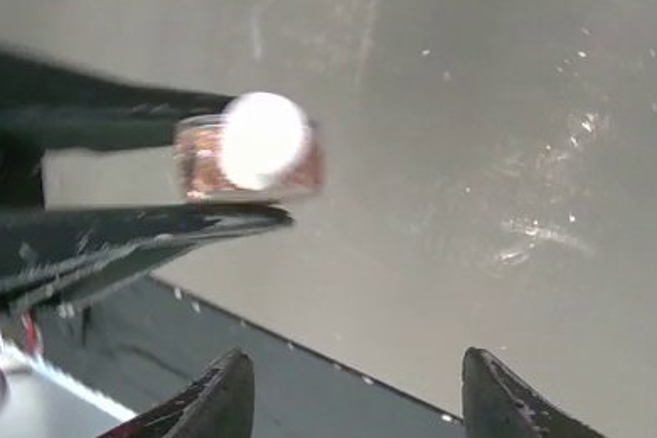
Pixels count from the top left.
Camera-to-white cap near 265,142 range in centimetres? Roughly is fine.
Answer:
13cm.
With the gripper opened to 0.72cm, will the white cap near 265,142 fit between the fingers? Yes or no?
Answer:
No.
